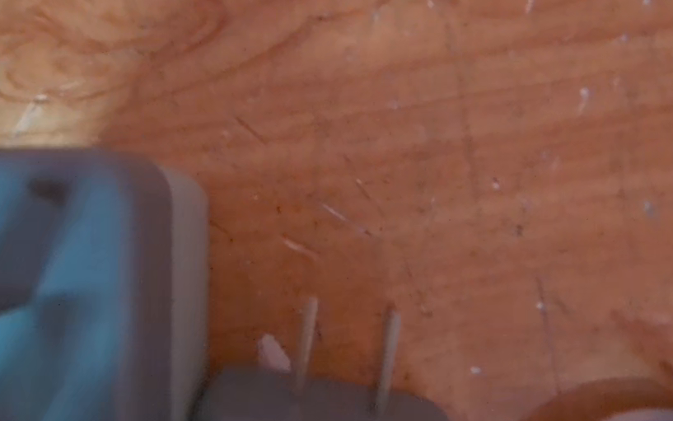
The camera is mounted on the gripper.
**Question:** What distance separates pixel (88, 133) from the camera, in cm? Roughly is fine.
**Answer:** Depth: 10 cm.

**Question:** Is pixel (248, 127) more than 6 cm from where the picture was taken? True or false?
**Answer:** true

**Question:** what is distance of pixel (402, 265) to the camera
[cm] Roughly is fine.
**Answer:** About 10 cm from the camera.

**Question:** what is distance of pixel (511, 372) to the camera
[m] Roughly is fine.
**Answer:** Depth: 0.10 m.

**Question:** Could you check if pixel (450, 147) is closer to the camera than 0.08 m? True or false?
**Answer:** false

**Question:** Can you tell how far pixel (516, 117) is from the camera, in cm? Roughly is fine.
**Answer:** Somewhere near 10 cm.

